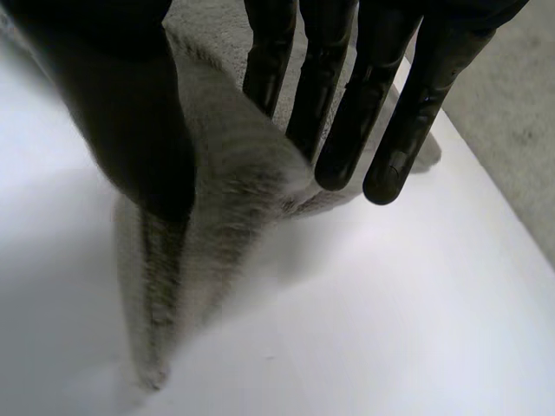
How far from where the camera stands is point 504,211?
518 millimetres

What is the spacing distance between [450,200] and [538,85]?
26.4 cm

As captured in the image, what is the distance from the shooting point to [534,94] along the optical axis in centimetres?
51.1

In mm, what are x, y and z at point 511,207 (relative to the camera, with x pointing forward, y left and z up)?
(548, -383, -4)

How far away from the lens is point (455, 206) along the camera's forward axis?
1.372 feet

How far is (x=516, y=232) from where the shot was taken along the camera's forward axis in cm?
49.6

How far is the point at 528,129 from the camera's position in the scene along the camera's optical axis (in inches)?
20.55

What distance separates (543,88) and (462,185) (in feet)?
0.675

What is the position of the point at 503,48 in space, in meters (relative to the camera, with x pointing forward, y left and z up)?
(0.532, -0.360, 0.246)

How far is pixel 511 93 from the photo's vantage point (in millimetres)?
531

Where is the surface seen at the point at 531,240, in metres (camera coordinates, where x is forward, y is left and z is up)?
(0.520, -0.395, -0.054)

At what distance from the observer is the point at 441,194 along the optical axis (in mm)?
415

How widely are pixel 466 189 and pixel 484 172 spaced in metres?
0.127

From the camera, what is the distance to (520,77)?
1.707 ft

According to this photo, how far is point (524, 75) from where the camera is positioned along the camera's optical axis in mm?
518

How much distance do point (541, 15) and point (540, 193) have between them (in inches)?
10.32

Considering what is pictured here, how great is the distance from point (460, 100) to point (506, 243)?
268 mm
